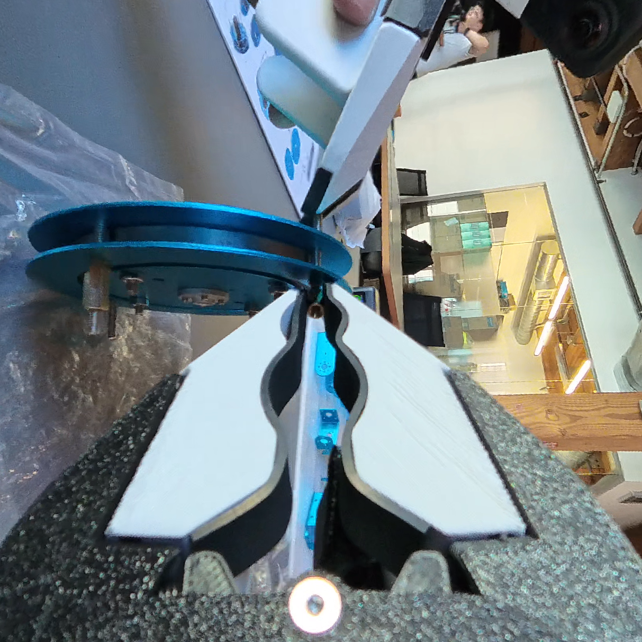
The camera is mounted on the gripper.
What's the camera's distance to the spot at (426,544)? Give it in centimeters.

6 cm

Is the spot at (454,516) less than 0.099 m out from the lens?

Yes

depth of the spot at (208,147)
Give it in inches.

12 in

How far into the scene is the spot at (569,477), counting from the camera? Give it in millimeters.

71 mm

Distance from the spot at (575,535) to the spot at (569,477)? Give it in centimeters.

1 cm

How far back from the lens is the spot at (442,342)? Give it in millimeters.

2821 mm

